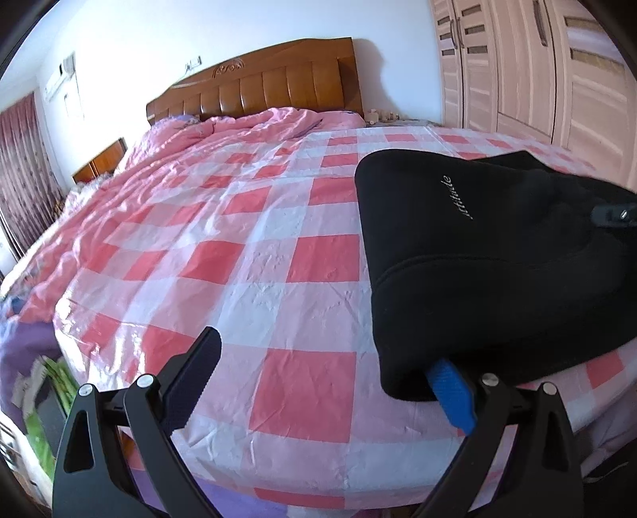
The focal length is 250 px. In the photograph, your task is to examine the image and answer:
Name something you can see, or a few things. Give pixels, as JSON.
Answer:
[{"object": "rumpled pink quilt", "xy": [247, 128]}]

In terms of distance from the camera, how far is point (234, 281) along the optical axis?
193 mm

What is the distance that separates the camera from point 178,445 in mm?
96

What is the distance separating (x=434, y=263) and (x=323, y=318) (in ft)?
0.26

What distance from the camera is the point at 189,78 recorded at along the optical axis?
130.9cm

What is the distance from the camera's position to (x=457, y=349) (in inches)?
3.14

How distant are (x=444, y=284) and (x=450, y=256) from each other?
0.87 inches

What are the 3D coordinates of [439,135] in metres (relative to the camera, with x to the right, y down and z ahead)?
(0.238, -0.246, 0.394)

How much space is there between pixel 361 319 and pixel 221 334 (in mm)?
95

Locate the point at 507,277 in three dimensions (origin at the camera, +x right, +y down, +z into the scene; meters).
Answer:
(0.097, 0.008, 0.098)

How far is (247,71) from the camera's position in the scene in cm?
125.7

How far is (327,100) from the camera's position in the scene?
4.315 ft

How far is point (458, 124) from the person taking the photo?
1159mm

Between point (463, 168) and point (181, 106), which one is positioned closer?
point (463, 168)

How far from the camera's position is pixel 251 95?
1347 mm

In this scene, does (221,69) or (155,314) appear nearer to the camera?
(155,314)

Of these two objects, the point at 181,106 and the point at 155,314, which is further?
the point at 181,106

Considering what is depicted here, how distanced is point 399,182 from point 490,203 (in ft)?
0.27
